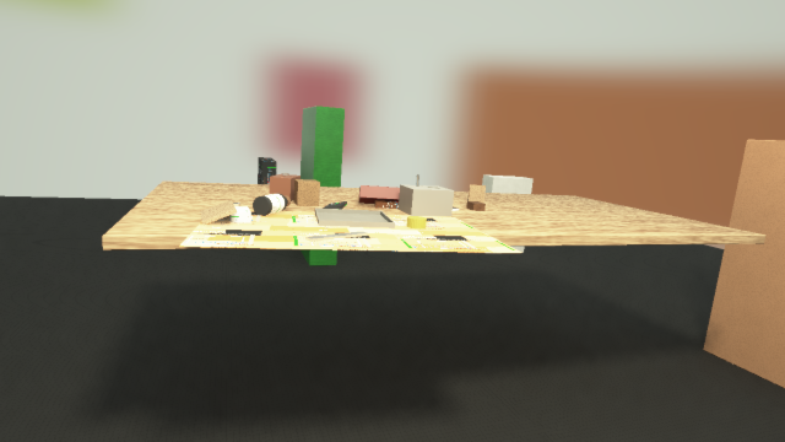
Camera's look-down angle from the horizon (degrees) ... 10
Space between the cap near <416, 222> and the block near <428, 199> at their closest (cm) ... 14.4
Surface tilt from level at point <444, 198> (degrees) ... 90
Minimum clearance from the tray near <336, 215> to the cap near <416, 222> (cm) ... 3.7
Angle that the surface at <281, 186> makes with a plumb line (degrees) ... 0
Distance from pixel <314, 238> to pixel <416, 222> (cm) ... 30.4
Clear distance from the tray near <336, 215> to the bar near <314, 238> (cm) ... 7.0
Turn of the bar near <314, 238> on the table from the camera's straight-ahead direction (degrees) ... 47
